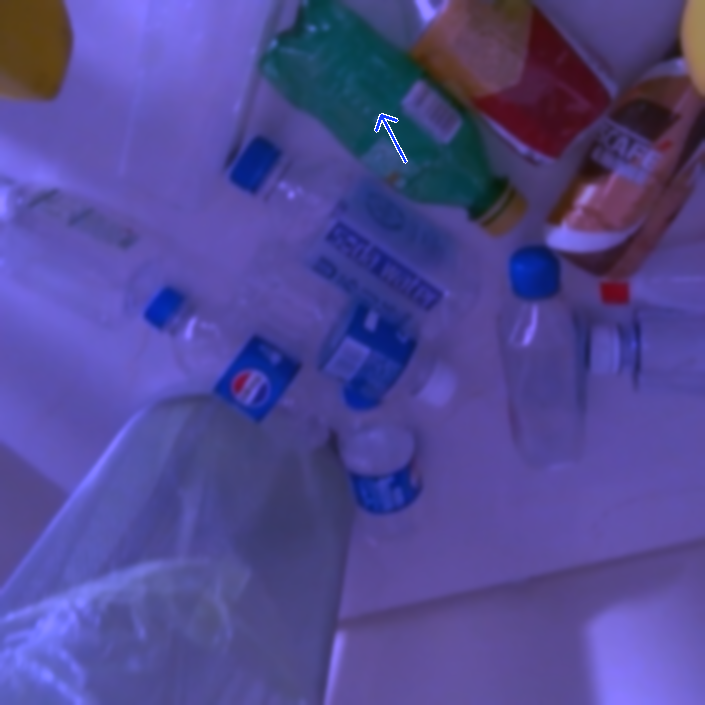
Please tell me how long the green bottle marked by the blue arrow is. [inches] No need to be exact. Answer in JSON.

{"estimate_in": 5}

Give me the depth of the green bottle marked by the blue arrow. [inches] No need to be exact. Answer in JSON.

{"estimate_in": 13}

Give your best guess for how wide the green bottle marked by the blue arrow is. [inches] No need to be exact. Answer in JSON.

{"estimate_in": 2}

